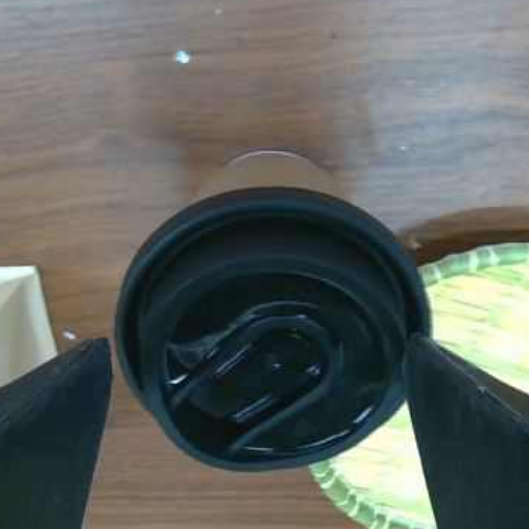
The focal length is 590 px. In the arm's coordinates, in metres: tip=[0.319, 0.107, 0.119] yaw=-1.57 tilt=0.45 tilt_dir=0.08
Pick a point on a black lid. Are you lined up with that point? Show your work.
Black lid: pixel (273, 304)
Where the gripper would land: (255, 346)
Offset right in the picture ≈ 0.005 m
Offset up in the picture ≈ 0.019 m
Picture right, in the arm's axes = (cos(yaw), sin(yaw)) = (cos(-1.57), sin(-1.57)) = (0.001, -1.000)
Picture up, in the arm's axes = (-sin(yaw), cos(yaw)) = (1.000, 0.001)
Move = offset right × picture right + offset up × picture up = 0.005 × (0.001, -1.000) + 0.019 × (1.000, 0.001) = (0.019, -0.005) m
Goal = tip + move = (0.319, 0.107) + (0.019, -0.005) = (0.338, 0.102) m
Length of the move = √(0.019² + (-0.005)²) = 0.01965 m
Lined up (within 0.02 m)? 0.01965 < 0.02, so yes
